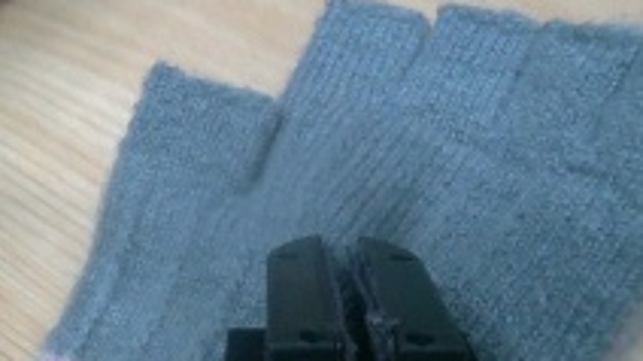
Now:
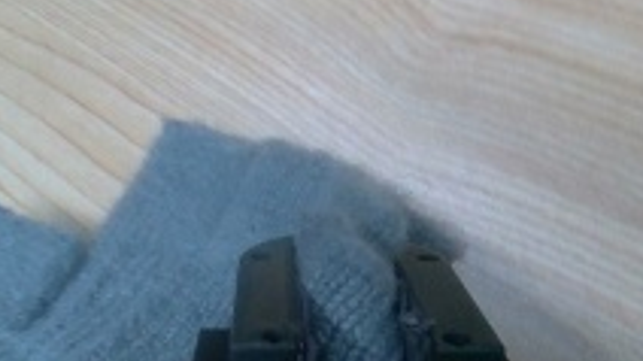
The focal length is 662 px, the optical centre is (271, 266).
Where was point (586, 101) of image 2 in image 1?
hidden
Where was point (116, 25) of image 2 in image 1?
[252, 61]
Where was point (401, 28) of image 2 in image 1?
hidden
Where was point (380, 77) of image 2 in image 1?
hidden
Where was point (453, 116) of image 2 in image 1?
hidden
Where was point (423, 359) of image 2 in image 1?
on the gripper
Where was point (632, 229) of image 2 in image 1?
out of view
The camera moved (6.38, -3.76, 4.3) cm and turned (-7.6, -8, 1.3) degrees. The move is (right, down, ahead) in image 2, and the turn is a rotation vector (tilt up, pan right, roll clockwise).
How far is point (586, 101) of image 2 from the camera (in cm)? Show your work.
In image 1: hidden, so can't triangulate
Estimated depth: about 13.2 cm
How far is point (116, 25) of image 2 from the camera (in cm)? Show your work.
In image 1: (252, 61)
Lens distortion: small
Corrected for the turn = (252, 61) rotated by (7.6, 8, -1.3) degrees = (340, -42)
Shift in x = 340 - 116 = 224 px
Pixels from centre = 340 - 271 = 69 px
Depth = (focal length * move right - pixels from centre * move ahead) / shift = (662 * 6.38 - 69 * 4.3) / 224 = (4223.56 - 296.7) / 224 = 3926.86 / 224 = 17.5 cm
